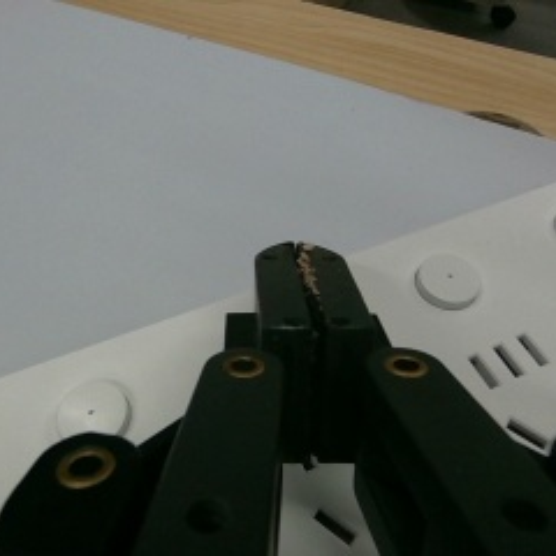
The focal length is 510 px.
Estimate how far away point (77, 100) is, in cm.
21.8
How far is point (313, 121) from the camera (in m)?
0.206
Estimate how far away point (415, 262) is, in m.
0.121
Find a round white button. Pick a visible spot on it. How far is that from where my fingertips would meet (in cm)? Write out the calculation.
Where the fingertips would meet: at (293, 306), depth ≈ 11.2 cm
Round white button: at (448, 279), depth ≈ 11.6 cm
Forward = object depth - fingertip depth = 11.6 - 11.2 = 0.4 cm
Right of the fingertips ≈ 3.6 cm
Down from the fingertips ≈ -0.6 cm
Total distance = sqrt(forward^2 + right^2 + down^2) = sqrt(0.4^2 + 3.6^2 + (-0.6)^2) = 3.7 cm
